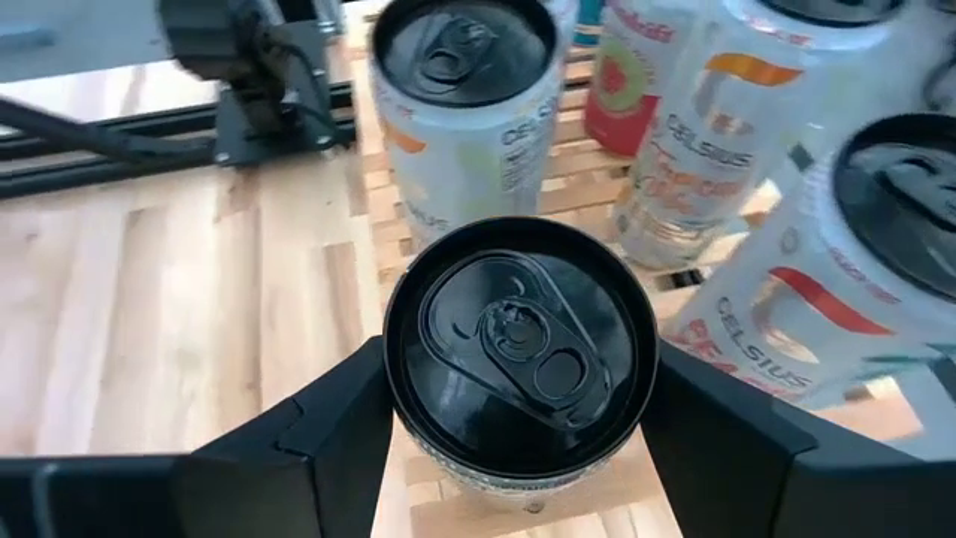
Q1. Grasp planning: width of the black-topped can? A rough figure will do.
A1. 0.05 m

Q2. I'd like the distance from the camera to the black-topped can. A rough figure will do.
A2. That's 0.09 m.

